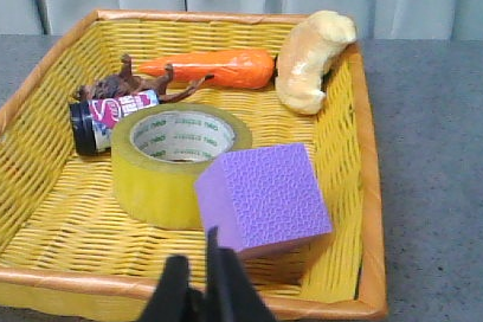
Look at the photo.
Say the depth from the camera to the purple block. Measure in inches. 13.9
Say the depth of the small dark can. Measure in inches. 19.7
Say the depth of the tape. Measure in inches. 16.5
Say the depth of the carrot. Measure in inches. 23.8
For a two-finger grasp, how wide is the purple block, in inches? 3.2
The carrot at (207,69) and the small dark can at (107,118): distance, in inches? 5.8
